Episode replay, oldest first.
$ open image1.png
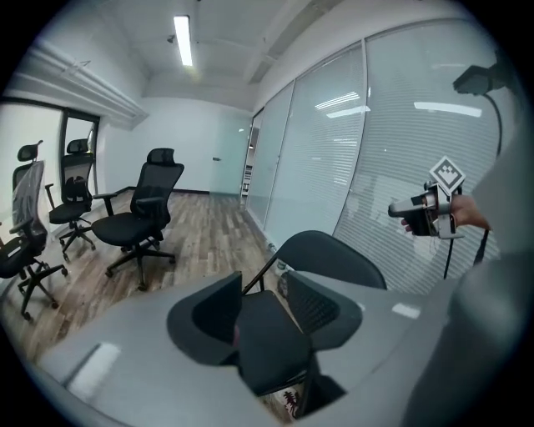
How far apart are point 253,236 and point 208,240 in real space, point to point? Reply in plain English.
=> Point 208,240 lies at a distance from point 253,236 of about 0.62 meters.
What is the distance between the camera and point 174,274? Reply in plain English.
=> From the lens, point 174,274 is about 0.87 meters away.
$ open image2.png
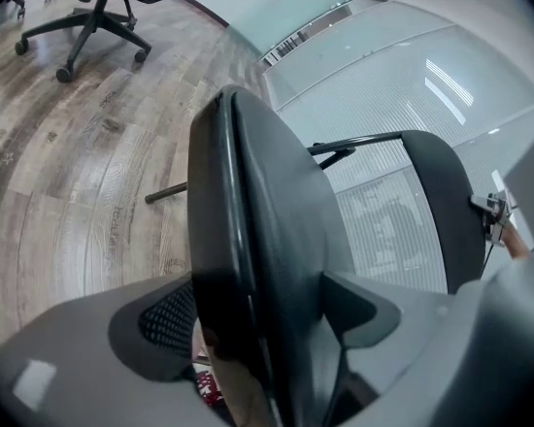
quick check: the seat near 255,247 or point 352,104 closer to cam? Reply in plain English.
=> Weighing the seat near 255,247 against point 352,104 for camera distance, the nearer is the seat near 255,247.
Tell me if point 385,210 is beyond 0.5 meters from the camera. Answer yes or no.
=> Yes.
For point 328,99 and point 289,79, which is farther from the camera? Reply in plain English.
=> Of point 328,99 and point 289,79, the more distant from the viewpoint is point 289,79.
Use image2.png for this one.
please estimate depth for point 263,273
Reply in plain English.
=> The camera sees point 263,273 at a depth of 0.09 meters.
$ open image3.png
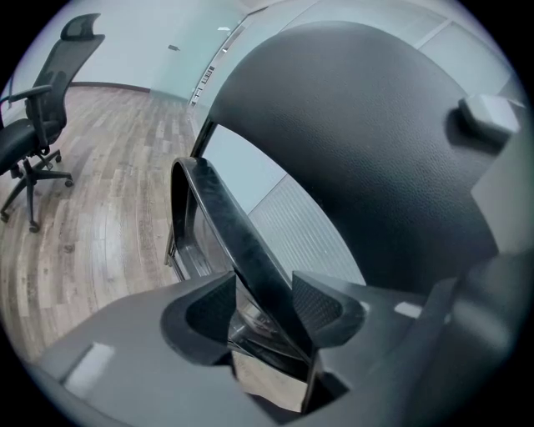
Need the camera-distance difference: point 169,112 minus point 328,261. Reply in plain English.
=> Relative to point 328,261, point 169,112 is further back by 0.86 meters.
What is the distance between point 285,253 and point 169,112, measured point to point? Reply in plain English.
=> The 3D distance between point 285,253 and point 169,112 comes to 2.54 meters.
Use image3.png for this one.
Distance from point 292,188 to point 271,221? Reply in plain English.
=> The real-world distance between point 271,221 and point 292,188 is approximately 0.23 meters.
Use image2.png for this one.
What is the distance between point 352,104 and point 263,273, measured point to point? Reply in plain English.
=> The Euclidean distance from point 352,104 to point 263,273 measures 1.30 meters.
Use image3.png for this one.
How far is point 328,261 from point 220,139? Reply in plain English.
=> Point 328,261 and point 220,139 are 1.24 meters apart.
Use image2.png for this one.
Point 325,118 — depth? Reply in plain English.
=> Seen from the camera, point 325,118 lies at a depth of 0.98 meters.
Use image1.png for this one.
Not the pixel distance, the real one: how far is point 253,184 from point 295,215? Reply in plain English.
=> The estimated distance from point 295,215 to point 253,184 is 1.47 meters.
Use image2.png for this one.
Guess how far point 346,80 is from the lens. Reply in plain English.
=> Point 346,80 appears at a camera distance of 0.85 meters.
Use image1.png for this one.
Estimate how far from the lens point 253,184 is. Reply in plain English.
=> In camera coordinates, point 253,184 has a depth of 2.47 meters.
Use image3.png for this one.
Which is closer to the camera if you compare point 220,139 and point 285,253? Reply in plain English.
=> Between point 220,139 and point 285,253, the lens is nearest to point 285,253.
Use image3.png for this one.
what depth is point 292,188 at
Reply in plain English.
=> Point 292,188 is at a depth of 0.60 meters.
